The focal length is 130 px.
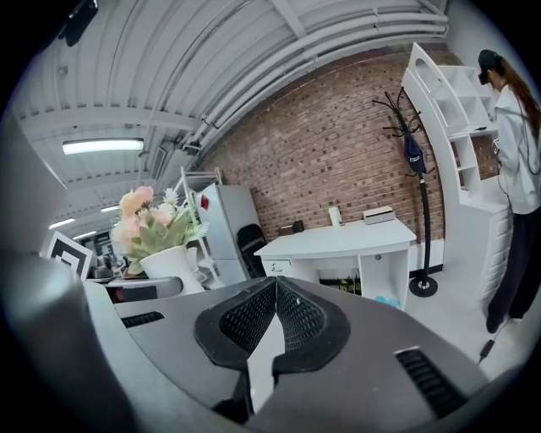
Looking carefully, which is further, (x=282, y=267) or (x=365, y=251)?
(x=282, y=267)

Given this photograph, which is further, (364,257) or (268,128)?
(268,128)

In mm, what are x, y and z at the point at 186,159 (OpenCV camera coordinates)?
(-1759, -1140, 2141)

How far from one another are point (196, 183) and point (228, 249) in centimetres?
130.1

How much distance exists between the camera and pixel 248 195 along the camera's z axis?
165.3 cm

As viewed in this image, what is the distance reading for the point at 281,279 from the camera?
0.095m

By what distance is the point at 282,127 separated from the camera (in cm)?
132.4

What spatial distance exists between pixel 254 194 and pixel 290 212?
1.941ft

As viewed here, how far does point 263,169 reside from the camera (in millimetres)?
1587

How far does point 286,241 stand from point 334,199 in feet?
2.121

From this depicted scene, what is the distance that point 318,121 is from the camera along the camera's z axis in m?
1.113

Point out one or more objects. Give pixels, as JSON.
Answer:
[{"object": "vase", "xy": [173, 265]}, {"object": "person", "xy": [516, 160]}]

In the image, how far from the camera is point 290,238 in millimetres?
1296

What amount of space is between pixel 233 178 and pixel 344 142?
1.572 meters

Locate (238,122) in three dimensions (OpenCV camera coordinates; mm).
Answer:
(-530, -1411, 1625)

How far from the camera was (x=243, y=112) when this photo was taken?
150.2cm

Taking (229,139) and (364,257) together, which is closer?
(364,257)

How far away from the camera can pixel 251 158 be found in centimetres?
164.7
